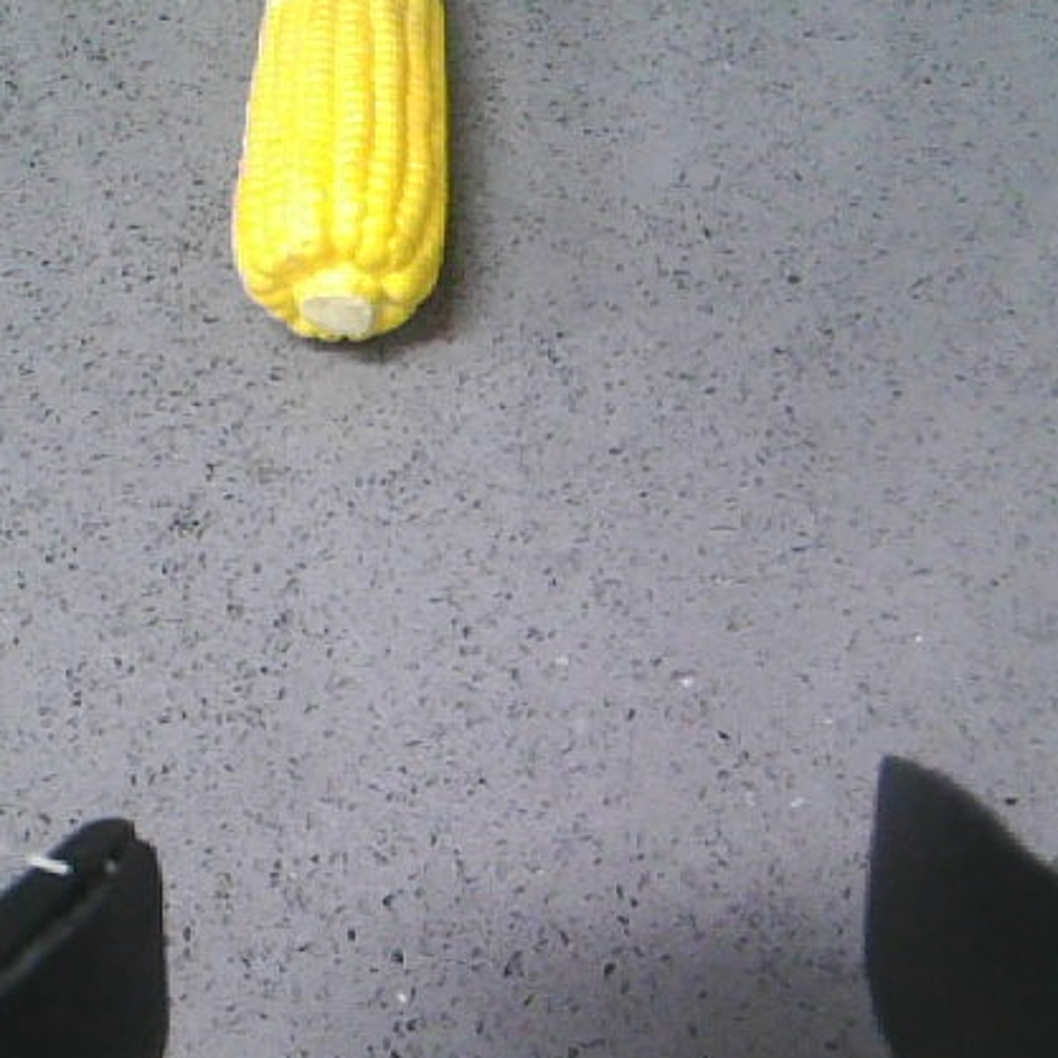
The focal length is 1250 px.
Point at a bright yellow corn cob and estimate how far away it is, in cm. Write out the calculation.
Location: (341, 181)
Edges: (244, 159), (445, 159)
Size in the image = 445 - 244 = 201 px
Physical size: about 4.9 cm
Distance from the camera = focal length * physical size / size in the image = 1250 * 4.9 / 201 = 30.5 cm
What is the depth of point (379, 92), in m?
0.307
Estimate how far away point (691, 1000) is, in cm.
24.6
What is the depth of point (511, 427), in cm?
31.1
